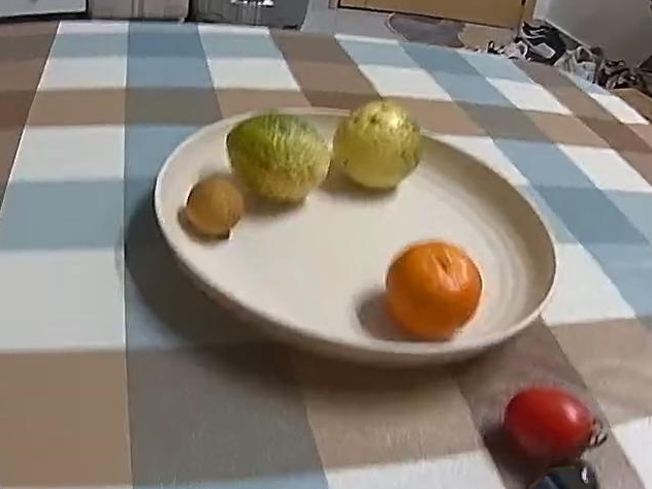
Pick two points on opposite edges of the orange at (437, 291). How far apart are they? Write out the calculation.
Physical span ≈ 4.2 cm
Opposite edges: (383, 291), (482, 291)
Apparent span = 482 - 383 = 99 px
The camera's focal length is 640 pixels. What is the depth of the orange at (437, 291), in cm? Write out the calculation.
Depth = focal length * physical span / apparent span = 640 * 4.2 / 99 = 27.2 cm
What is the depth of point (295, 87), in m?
0.471
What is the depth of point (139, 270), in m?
0.287
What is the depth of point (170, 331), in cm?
26.0
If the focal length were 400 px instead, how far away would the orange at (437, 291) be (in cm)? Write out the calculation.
Depth = focal length * physical span / apparent span = 400 * 4.2 / 99 = 17.0 cm
